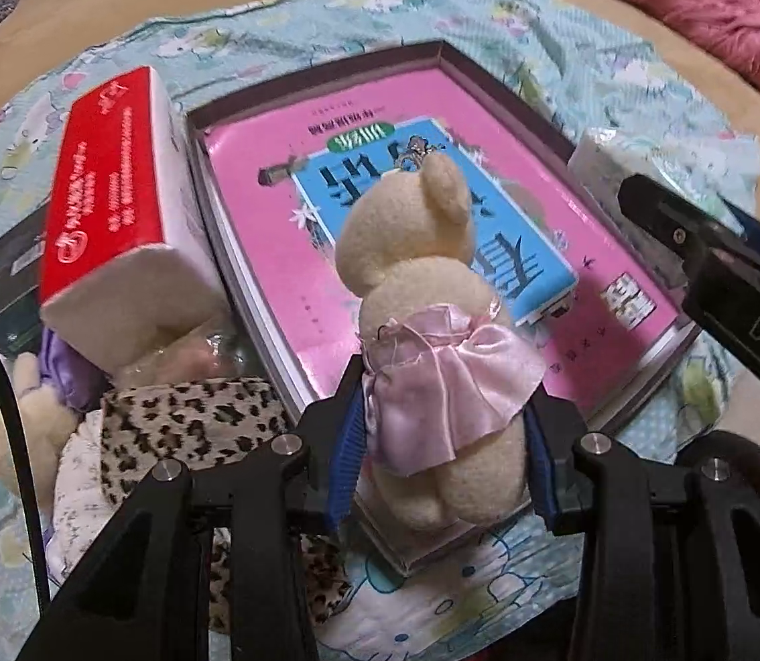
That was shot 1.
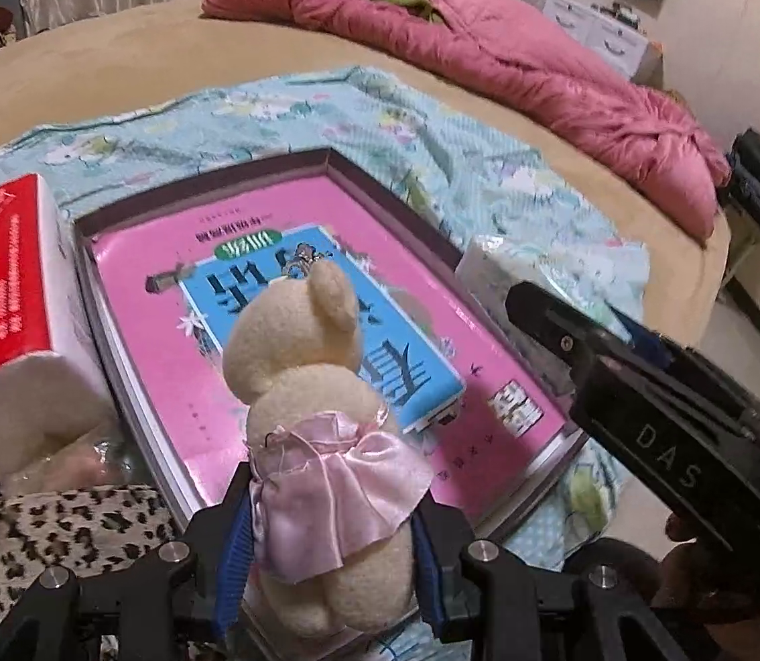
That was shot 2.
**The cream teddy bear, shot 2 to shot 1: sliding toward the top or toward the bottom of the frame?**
toward the top

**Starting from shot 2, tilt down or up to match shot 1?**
down

